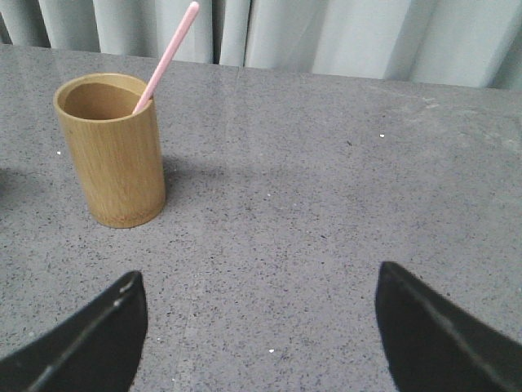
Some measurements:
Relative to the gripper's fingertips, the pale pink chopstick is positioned 77 mm left, 55 mm up and 236 mm forward.
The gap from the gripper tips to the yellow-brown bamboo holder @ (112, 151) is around 258 mm.
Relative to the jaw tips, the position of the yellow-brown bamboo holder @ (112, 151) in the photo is higher.
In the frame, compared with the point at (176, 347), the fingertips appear higher.
